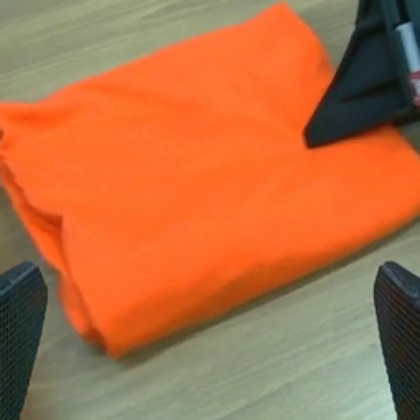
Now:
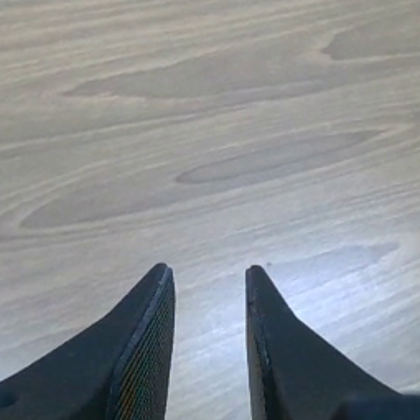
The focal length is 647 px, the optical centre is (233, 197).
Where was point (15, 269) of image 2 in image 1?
[115, 381]
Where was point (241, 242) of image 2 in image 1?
[340, 326]
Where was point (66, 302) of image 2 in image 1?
[166, 409]
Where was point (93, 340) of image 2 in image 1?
on the gripper
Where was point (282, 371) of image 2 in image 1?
on the gripper
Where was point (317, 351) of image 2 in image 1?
on the gripper
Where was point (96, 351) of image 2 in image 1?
on the gripper
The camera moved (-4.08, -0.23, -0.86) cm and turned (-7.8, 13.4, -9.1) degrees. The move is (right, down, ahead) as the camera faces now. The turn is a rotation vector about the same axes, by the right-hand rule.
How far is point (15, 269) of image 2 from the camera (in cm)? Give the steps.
Match in image 1: (115, 381)
Lens distortion: small
Corrected for the turn = (115, 381) rotated by (7.8, -13.4, 9.1) degrees = (-68, 265)
Parallax in x = -68 − 15 = -83 px
Pixels from centre = -68 − 233 = -301 px
Depth = (focal length × move right − pixels from centre × move ahead) / parallax = (647 × (-4.08) − (-301) × (-0.86)) / (-83) = (-2639.76 − 258.86) / (-83) = -2898.62 / (-83) = 34.9 cm
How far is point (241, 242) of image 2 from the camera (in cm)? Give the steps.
Match in image 1: (340, 326)
Lens distortion: small
Corrected for the turn = (340, 326) rotated by (7.8, -13.4, 9.1) degrees = (173, 239)
Parallax in x = 173 − 241 = -68 px
Pixels from centre = 173 − 233 = -60 px
Depth = (focal length × move right − pixels from centre × move ahead) / parallax = (647 × (-4.08) − (-60) × (-0.86)) / (-68) = (-2639.76 − 51.6) / (-68) = -2691.36 / (-68) = 39.6 cm
